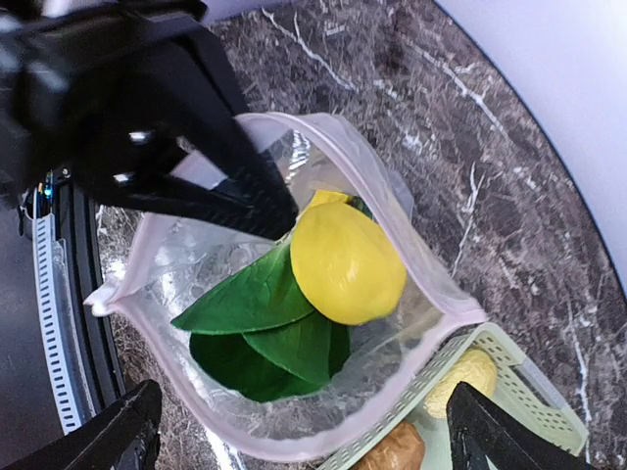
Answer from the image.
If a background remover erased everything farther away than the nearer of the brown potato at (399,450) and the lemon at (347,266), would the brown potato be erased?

Yes.

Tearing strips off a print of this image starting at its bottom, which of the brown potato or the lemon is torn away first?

The brown potato.

